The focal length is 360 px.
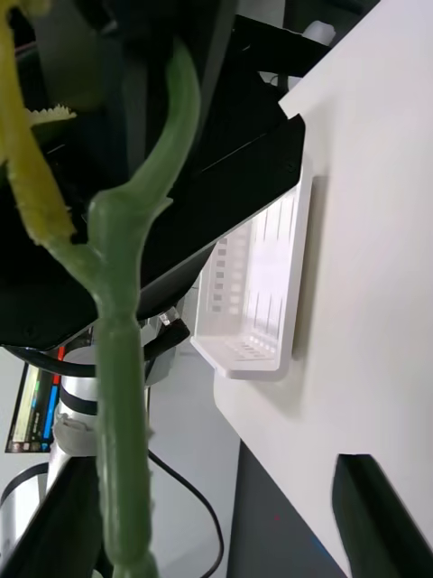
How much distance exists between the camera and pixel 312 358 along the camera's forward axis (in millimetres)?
534

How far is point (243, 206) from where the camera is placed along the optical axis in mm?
109

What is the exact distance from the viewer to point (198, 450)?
2505 mm

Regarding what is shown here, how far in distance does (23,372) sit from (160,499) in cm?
135.3

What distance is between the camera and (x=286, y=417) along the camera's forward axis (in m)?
0.593

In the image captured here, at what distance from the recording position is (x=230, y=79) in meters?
0.110

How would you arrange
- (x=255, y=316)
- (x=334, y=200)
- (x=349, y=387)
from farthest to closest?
(x=255, y=316)
(x=334, y=200)
(x=349, y=387)

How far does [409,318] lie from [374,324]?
51 mm

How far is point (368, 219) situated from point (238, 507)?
2.756m

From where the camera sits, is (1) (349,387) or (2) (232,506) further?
(2) (232,506)

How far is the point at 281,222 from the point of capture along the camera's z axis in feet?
2.148

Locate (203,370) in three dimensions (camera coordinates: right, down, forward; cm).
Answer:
(-5.9, 55.5, 245.1)

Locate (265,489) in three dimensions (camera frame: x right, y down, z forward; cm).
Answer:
(34.2, 127.1, 224.3)

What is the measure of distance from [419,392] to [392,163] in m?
0.256

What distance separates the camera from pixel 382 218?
0.419m

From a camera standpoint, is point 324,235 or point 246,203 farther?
point 324,235

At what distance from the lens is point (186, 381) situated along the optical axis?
7.931 ft

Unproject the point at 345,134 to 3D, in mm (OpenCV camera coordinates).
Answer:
(191, -223, 502)

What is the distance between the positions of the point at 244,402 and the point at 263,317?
20.8cm

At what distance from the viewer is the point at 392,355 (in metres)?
0.387

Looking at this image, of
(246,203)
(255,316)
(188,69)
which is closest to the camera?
(188,69)

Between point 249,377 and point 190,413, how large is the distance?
2.039 metres

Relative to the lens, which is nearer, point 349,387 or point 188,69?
point 188,69
